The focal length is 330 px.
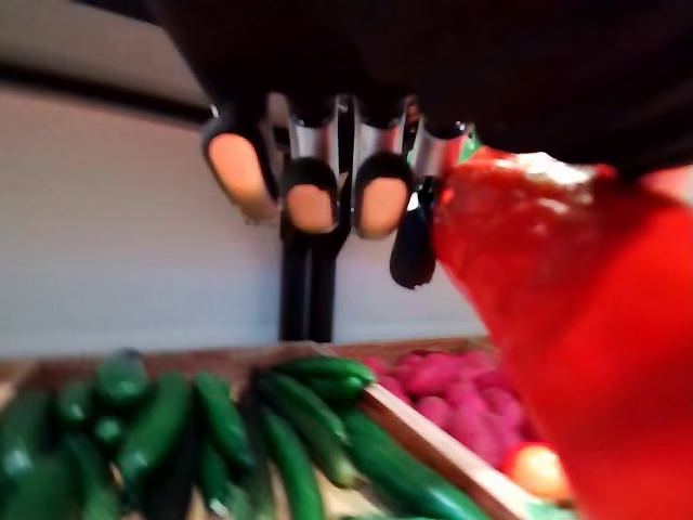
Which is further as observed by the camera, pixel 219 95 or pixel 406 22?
pixel 219 95

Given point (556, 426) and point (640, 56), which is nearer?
point (640, 56)

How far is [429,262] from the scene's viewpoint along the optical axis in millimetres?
138

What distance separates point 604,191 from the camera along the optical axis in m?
0.074

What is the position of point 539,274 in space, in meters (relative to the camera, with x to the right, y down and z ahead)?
(0.045, 0.001, 0.080)

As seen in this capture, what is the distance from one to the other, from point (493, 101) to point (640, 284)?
0.146 feet

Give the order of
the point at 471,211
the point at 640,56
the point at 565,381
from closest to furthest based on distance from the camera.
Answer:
the point at 640,56 → the point at 565,381 → the point at 471,211

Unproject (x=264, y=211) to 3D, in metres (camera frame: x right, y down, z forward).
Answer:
(-0.031, -0.020, 0.111)

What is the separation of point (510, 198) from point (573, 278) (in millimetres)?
31

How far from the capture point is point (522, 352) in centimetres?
8.0

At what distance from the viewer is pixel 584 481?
6.5 cm

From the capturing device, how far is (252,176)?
99mm

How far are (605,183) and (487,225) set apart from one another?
0.029 metres

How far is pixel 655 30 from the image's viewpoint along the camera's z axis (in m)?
0.044

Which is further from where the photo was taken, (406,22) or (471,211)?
(471,211)

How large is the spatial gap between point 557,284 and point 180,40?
0.314 feet

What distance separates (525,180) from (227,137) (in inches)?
3.24

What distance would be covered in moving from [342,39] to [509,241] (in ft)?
0.207

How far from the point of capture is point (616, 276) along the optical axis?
66 mm

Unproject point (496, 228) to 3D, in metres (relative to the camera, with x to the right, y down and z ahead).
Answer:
(0.041, -0.012, 0.094)

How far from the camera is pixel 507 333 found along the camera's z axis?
86 millimetres

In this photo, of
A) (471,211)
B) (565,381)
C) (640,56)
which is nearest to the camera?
(640,56)

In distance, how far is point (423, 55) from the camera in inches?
2.13
